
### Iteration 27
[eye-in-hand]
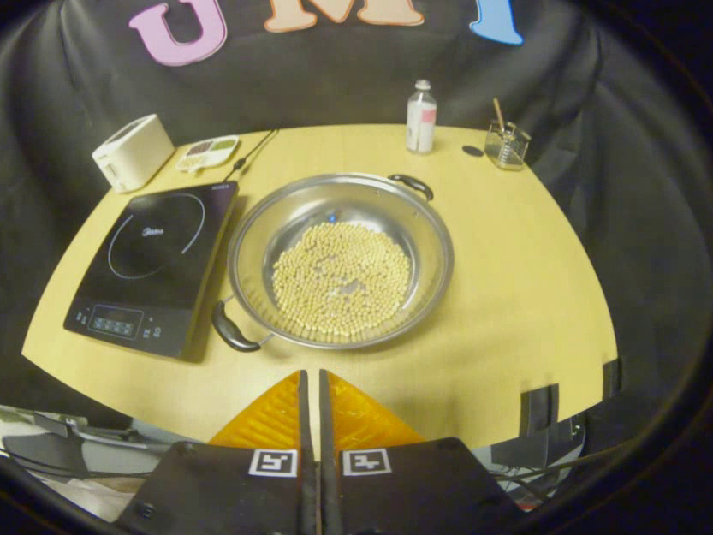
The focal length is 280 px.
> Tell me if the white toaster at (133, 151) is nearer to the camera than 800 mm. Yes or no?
yes
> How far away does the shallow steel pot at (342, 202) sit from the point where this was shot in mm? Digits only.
392
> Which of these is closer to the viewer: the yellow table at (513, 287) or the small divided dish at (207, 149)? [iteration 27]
yellow table
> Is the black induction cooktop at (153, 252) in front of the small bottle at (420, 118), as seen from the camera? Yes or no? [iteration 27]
yes

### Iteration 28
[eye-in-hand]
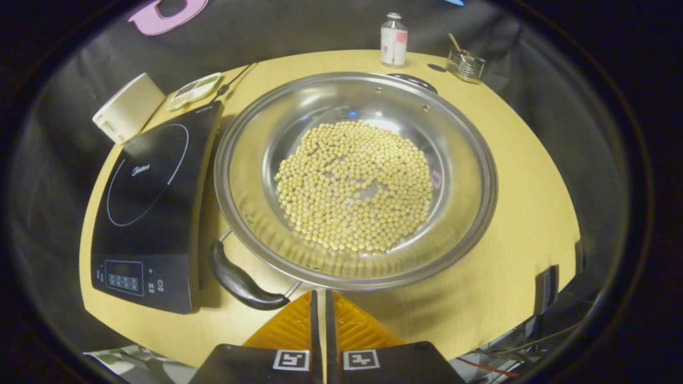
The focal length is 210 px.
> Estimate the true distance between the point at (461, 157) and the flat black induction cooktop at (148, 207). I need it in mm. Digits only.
388
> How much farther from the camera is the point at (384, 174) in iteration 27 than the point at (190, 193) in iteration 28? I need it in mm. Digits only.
325
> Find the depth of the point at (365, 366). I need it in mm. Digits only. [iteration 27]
288

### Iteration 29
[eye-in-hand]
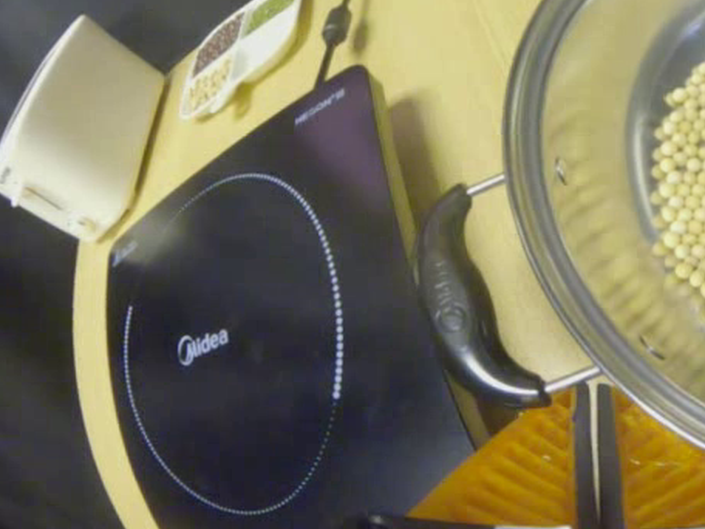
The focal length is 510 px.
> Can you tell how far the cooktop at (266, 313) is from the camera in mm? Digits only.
238
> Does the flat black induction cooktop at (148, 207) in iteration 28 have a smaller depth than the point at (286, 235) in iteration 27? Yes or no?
yes
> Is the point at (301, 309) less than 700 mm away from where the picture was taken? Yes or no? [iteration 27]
yes
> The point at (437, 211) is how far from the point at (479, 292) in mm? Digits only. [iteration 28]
119
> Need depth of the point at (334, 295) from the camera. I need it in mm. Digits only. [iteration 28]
122
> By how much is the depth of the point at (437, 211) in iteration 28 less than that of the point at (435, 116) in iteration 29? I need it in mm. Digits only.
63
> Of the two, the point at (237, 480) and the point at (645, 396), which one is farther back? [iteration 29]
point at (237, 480)
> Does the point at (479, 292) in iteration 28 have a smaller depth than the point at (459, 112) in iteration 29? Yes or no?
yes
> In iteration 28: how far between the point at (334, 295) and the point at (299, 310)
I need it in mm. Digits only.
29
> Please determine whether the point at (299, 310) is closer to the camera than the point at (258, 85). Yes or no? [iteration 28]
yes
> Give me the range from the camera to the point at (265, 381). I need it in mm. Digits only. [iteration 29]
230
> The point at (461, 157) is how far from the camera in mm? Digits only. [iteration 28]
206
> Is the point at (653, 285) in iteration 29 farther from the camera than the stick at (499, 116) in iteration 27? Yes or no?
no
